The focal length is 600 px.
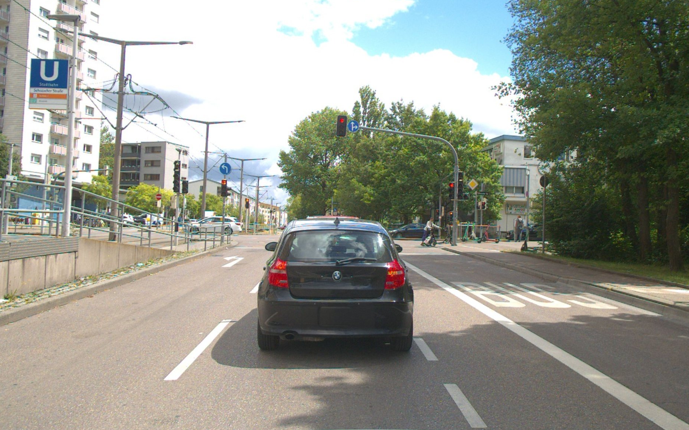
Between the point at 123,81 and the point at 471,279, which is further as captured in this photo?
the point at 123,81

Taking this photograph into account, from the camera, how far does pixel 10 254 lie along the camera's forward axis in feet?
29.2

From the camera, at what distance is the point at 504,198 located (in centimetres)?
5811

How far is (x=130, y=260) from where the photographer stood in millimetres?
14449

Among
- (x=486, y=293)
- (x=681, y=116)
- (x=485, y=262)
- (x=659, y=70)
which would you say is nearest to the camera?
(x=486, y=293)

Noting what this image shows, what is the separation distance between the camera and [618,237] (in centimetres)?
2187

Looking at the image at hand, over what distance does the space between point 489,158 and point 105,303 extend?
5439 centimetres

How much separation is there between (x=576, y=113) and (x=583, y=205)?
640 centimetres

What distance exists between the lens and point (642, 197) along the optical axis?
20.8 metres

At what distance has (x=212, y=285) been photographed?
40.6 ft

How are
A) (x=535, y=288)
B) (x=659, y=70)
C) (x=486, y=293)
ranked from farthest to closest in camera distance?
(x=659, y=70), (x=535, y=288), (x=486, y=293)

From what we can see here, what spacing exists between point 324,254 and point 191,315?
8.60ft

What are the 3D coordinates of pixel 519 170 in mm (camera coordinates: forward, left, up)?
(63540, -18659, 4583)

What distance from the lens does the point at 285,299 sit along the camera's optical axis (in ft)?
19.8

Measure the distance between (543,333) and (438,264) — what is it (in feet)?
38.1

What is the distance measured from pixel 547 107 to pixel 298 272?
44.0 ft

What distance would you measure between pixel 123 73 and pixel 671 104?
24.5 m

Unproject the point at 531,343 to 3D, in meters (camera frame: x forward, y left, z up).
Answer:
(7.12, -2.22, -1.46)

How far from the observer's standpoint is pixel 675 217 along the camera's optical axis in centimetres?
2097

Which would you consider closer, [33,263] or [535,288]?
[33,263]

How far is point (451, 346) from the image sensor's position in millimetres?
6991

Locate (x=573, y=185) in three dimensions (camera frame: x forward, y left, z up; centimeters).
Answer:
(2250, -864, 107)
